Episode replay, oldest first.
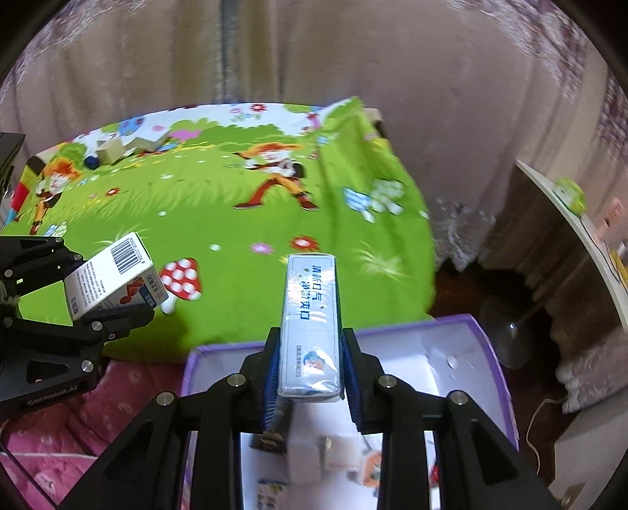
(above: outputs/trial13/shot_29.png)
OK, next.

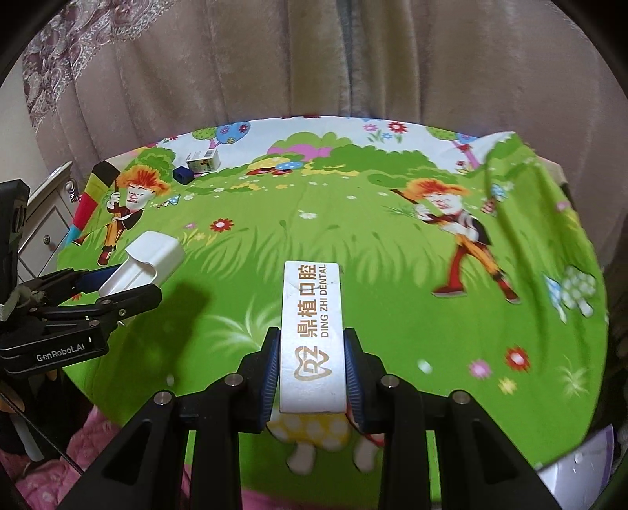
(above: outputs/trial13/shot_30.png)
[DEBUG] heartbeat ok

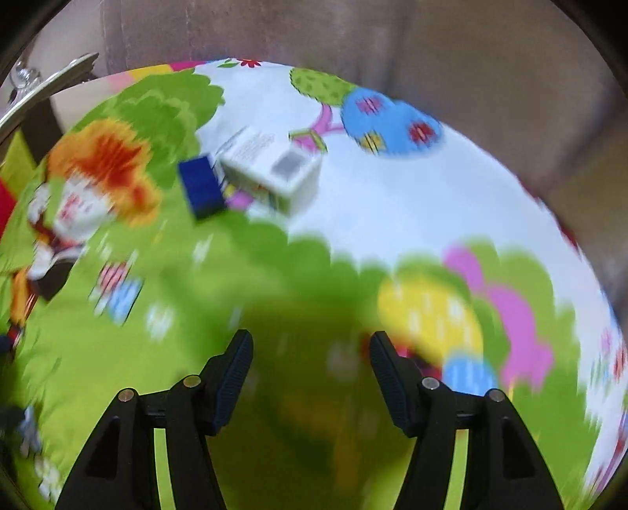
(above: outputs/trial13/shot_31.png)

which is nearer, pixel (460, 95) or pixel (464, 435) pixel (464, 435)
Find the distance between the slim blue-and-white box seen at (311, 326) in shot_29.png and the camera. 3.9 inches
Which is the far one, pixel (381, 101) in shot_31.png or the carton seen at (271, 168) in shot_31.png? pixel (381, 101) in shot_31.png
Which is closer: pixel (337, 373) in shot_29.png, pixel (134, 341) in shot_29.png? pixel (337, 373) in shot_29.png
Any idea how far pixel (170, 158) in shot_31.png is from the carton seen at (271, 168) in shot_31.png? 4.0 inches
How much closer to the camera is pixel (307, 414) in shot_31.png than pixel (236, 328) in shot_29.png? 4.0 inches
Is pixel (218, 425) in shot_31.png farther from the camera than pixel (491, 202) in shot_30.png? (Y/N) N
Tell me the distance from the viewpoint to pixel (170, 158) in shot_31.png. 6.6 inches
